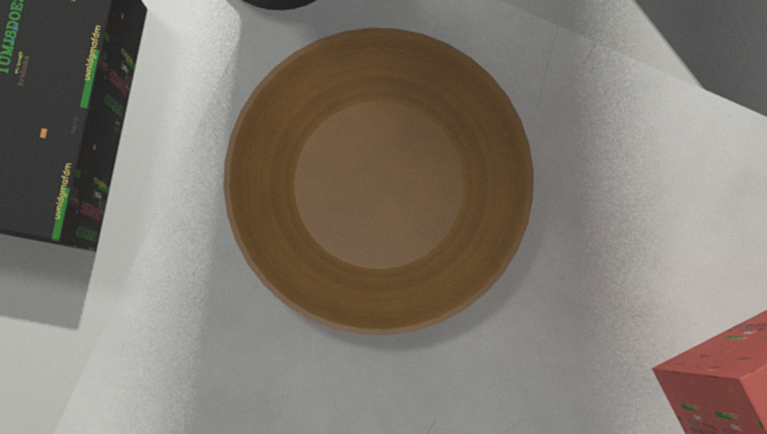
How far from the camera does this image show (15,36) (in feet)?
1.881

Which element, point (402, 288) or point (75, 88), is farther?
point (402, 288)

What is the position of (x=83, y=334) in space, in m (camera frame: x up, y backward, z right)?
(-0.061, -0.633, -0.156)

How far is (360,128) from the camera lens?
0.640m

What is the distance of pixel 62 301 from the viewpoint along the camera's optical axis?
0.635 metres

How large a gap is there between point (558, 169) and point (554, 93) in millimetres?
41

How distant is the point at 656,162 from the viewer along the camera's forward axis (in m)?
0.643

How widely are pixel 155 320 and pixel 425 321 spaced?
0.142 m

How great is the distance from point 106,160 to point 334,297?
0.136m

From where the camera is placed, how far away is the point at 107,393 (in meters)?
0.630

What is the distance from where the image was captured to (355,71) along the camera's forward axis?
634 millimetres

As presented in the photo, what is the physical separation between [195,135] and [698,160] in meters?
0.266

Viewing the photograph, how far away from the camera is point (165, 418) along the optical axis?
2.064 feet

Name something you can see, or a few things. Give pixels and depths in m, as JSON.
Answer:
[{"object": "plate", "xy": [378, 181], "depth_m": 0.637}]

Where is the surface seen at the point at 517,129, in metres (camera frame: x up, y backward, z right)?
(0.044, -0.620, 0.068)

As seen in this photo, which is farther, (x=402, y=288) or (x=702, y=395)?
(x=402, y=288)

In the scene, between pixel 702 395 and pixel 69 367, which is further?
pixel 69 367

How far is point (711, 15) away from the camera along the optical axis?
1553 millimetres
